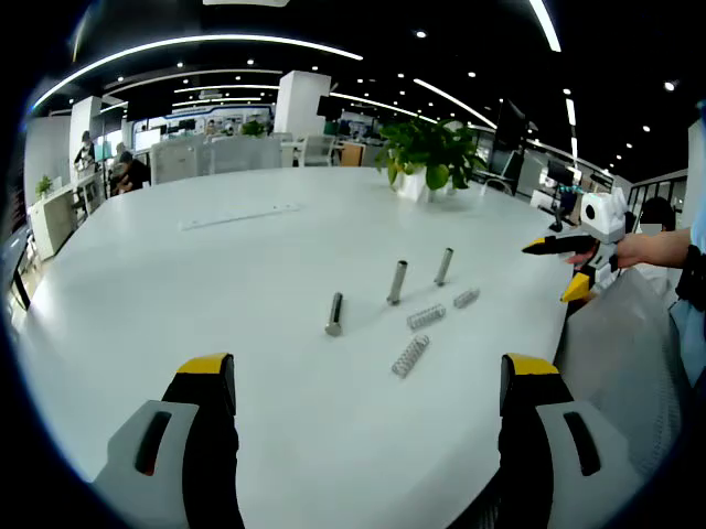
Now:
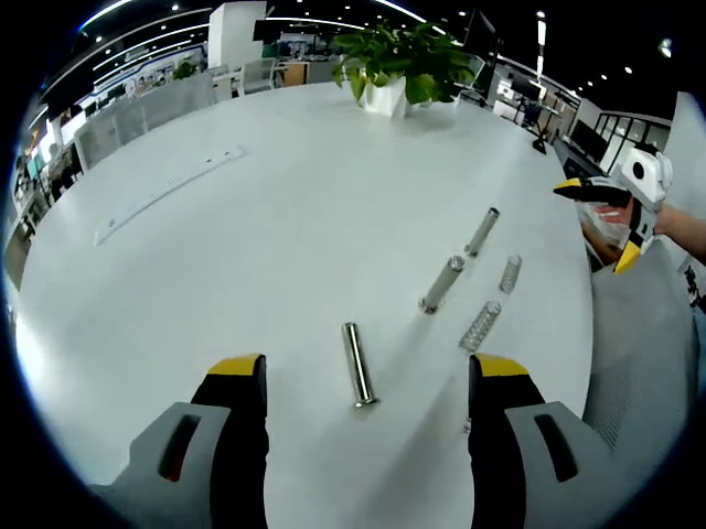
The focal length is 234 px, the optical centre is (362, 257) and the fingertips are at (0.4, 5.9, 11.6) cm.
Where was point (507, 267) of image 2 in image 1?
[464, 293]
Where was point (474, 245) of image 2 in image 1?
[440, 277]
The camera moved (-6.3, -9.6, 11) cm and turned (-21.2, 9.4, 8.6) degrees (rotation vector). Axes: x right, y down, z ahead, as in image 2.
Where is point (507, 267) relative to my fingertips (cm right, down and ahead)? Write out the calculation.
In image 1: (464, 293)
Lens distortion: too large to triangulate
Depth ≈ 21.5 cm
Right of the camera ≈ 15.6 cm
Down from the camera ≈ 1.0 cm
Offset = (right, down, depth) - fingertips = (15.6, 1.0, 21.5) - (0.4, 5.9, 11.6) = (15.2, -4.9, 9.9) cm
Between the fingers? no
